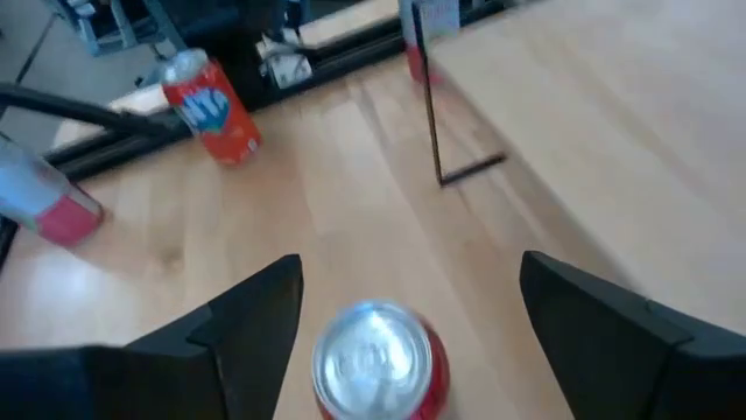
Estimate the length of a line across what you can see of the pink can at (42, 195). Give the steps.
Real size ≈ 6.7 cm
Edges: (25, 226), (56, 171)
Size in the image = √((56 − 25)² + (226 − 171)²) = 63 px
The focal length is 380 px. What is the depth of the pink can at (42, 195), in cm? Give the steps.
Distance from the camera = focal length × real size ÷ size in the image = 380 × 6.7 ÷ 63 = 40.4 cm
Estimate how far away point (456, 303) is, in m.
0.302
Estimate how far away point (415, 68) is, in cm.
47.4
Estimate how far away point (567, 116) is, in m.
0.199
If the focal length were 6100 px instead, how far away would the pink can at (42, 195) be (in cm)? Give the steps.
Distance from the camera = focal length × real size ÷ size in the image = 6100 × 6.7 ÷ 63 = 648.7 cm
